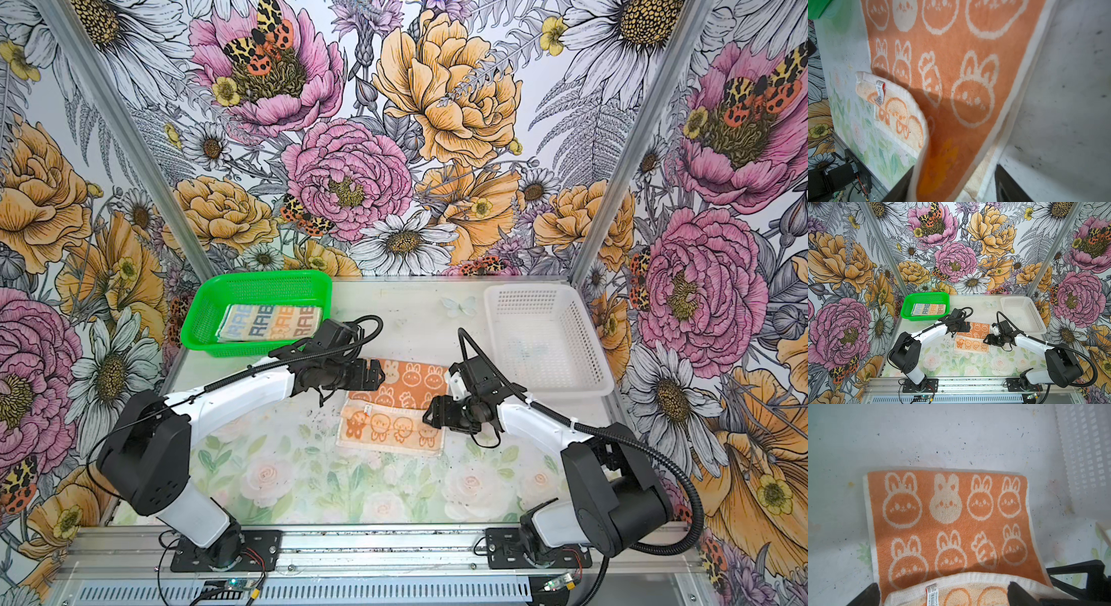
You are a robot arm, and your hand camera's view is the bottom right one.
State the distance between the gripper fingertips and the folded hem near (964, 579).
Something like 102 mm.

